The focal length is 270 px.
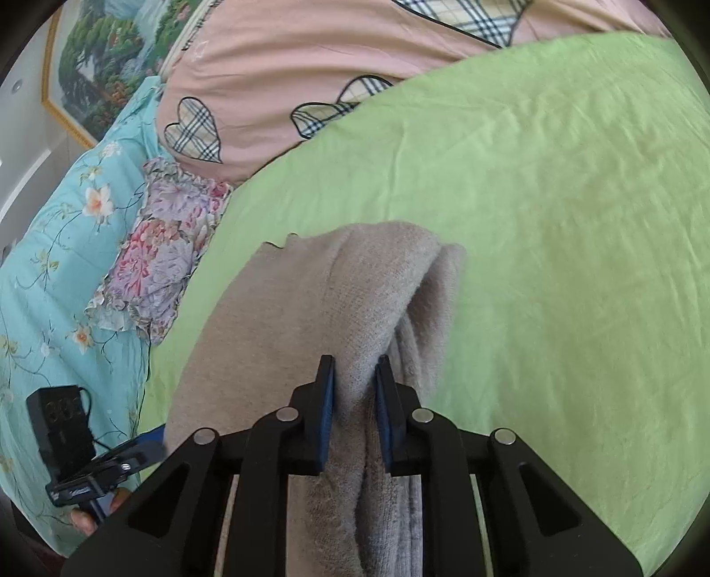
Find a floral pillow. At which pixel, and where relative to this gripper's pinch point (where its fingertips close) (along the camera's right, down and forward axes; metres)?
(164,248), offset (-0.442, -0.140, 0.400)

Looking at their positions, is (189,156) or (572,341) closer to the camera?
(572,341)

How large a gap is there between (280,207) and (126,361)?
507mm

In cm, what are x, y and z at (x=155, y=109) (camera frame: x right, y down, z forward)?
(-54.9, -51.4, 48.3)

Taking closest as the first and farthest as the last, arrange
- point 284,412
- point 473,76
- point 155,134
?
point 284,412 → point 473,76 → point 155,134

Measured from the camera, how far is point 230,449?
0.068 meters

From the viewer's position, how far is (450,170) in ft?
0.772

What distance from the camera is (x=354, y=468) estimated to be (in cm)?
9.7

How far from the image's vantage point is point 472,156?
0.226 m

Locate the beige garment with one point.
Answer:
(311,302)

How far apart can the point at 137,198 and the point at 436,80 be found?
0.708 m

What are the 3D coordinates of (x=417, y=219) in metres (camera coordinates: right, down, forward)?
(0.059, -0.066, 0.235)

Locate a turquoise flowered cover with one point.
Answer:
[58,275]

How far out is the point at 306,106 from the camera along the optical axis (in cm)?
39.4

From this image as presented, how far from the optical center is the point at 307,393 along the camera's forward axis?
0.313 feet

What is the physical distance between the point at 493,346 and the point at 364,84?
41.9cm

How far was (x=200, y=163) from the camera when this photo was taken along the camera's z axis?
1.798 feet

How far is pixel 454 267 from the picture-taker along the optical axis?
0.173m

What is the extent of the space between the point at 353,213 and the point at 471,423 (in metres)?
0.232

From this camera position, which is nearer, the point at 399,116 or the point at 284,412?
the point at 284,412
